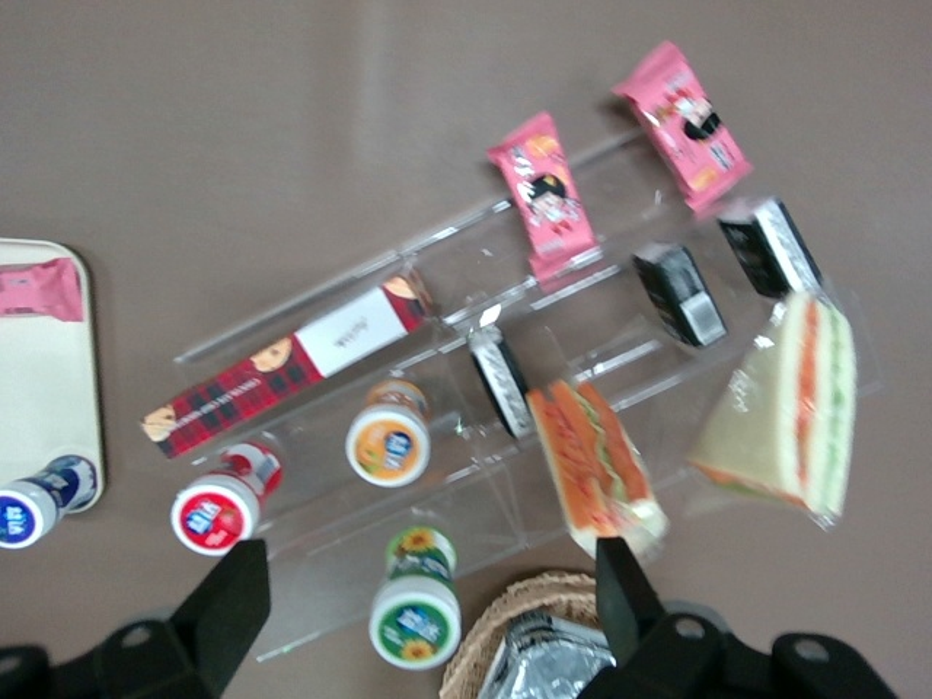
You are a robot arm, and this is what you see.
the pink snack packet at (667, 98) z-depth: 17.3 inches.
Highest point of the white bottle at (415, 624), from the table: 9.1 inches.
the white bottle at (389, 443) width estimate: 2.2 inches.
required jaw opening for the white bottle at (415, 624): 2.0 inches.
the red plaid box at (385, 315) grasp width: 1.5 inches.
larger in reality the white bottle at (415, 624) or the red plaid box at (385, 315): The red plaid box.
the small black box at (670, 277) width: 1.6 inches.
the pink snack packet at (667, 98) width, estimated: 2.0 inches.
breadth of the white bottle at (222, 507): 2.0 inches.
